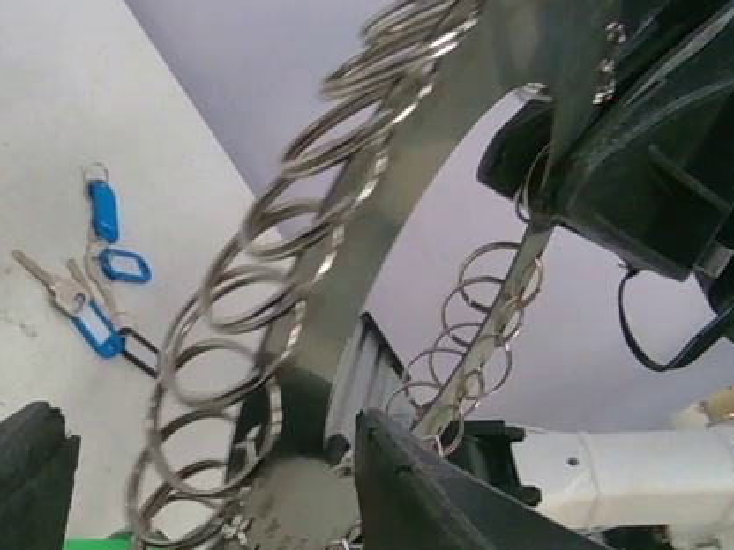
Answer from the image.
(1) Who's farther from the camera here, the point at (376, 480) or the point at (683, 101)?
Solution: Given the point at (376, 480) and the point at (683, 101), the farther one from the lens is the point at (683, 101).
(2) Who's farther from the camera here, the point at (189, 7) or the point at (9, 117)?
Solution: Given the point at (189, 7) and the point at (9, 117), the farther one from the lens is the point at (189, 7).
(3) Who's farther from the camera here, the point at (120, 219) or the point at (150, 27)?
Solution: Given the point at (120, 219) and the point at (150, 27), the farther one from the lens is the point at (150, 27).
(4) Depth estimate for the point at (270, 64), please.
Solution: The estimated depth of the point at (270, 64) from the camera is 73.9 centimetres.
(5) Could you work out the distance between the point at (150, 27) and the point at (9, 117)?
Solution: In the real scene, the point at (150, 27) and the point at (9, 117) are separated by 31.2 centimetres, point to point.
